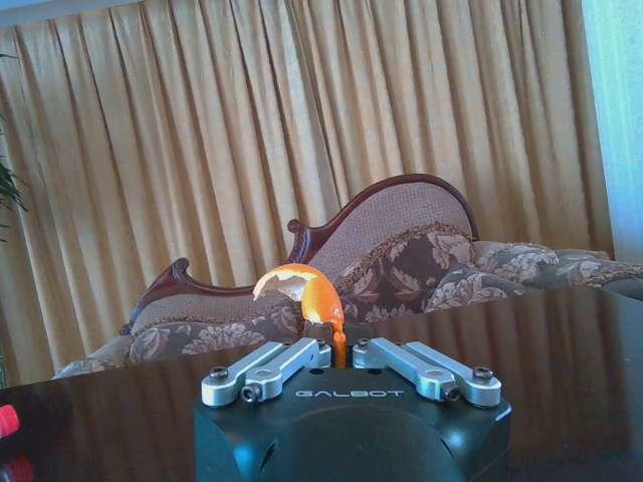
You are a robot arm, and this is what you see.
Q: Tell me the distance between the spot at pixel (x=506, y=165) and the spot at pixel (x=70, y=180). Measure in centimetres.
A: I get 257.9 cm.
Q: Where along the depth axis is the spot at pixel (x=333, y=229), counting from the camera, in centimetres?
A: Approximately 180.9 cm.
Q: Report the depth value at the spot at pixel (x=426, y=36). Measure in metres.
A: Roughly 2.257 m from the viewpoint.
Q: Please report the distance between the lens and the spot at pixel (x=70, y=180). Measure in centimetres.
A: Close to 230.9 cm.
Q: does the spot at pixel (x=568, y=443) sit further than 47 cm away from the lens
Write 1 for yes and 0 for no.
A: 0
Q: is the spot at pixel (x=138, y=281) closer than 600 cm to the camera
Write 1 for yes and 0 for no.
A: 1
